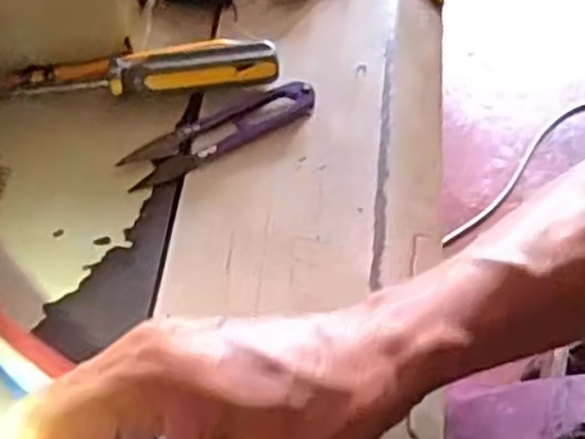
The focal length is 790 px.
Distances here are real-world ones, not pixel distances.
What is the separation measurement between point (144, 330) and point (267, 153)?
0.151 meters

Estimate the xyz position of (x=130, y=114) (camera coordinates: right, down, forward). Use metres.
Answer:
(-0.081, -0.052, 0.397)

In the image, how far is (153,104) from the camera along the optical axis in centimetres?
39.8

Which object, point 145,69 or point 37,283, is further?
point 145,69

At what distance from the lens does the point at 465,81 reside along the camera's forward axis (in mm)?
1457

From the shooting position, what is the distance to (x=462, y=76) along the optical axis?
1.471 metres

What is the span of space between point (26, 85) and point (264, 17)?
13.2cm

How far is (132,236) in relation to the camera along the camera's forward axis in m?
0.361

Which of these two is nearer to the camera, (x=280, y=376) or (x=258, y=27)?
(x=280, y=376)

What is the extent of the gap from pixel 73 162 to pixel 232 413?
198mm

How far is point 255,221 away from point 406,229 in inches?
2.85

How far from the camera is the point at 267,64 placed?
0.394 metres

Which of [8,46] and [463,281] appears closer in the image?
[463,281]

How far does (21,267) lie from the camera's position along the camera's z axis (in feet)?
1.150

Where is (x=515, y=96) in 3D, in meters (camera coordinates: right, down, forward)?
(0.414, -0.228, 1.464)

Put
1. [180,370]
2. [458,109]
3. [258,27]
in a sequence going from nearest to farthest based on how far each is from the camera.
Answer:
[180,370] → [258,27] → [458,109]

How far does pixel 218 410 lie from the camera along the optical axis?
229 millimetres

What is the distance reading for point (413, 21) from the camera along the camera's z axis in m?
0.446

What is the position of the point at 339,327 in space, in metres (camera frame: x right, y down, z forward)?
(0.016, 0.036, 0.263)

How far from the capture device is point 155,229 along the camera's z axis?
0.363 meters

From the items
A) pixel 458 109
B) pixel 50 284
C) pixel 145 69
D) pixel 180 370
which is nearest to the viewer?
pixel 180 370

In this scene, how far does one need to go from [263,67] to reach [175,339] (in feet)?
0.620

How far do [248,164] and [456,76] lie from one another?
1.160 m
